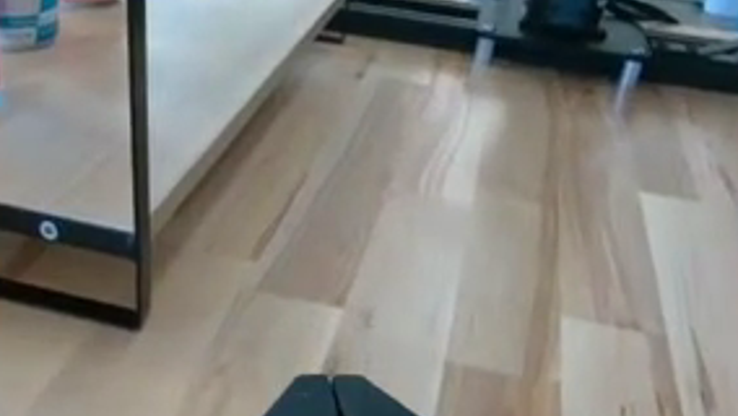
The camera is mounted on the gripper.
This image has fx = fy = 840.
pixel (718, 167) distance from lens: 53.8 cm
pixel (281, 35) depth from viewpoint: 52.5 cm
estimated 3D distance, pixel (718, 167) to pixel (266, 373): 34.7 cm
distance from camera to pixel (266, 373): 30.8 cm
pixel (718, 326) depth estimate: 38.2 cm
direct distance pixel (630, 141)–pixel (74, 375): 39.4 cm
